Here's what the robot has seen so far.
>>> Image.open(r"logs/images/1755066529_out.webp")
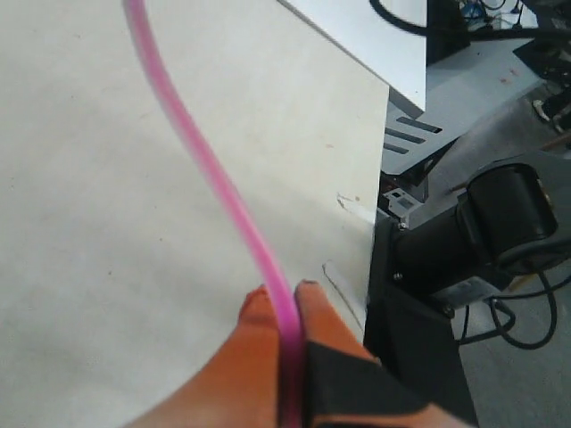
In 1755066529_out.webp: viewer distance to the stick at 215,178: 41 centimeters
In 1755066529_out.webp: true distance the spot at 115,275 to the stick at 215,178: 13 centimeters
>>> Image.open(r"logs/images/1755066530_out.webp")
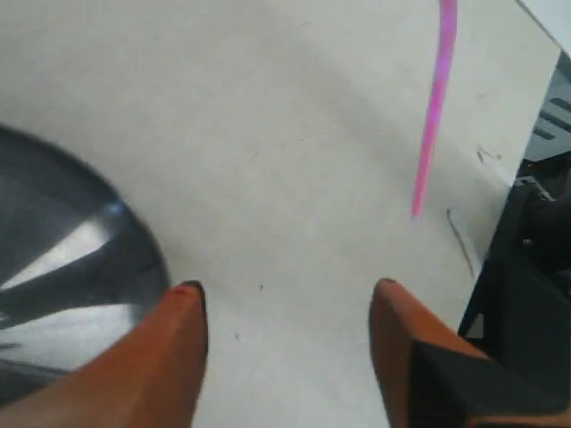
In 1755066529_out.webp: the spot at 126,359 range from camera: 30 centimeters
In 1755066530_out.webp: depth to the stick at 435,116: 46 centimeters
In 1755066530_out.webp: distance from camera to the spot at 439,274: 40 centimeters
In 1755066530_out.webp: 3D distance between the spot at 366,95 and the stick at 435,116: 9 centimeters
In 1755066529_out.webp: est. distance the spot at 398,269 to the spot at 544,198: 15 centimeters
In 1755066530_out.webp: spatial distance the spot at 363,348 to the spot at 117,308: 19 centimeters
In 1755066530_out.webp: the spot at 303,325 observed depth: 33 centimeters
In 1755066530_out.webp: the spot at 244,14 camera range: 39 centimeters
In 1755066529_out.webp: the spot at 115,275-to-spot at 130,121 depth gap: 8 centimeters
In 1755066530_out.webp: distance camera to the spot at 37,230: 27 centimeters
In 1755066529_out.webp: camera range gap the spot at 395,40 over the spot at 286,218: 36 centimeters
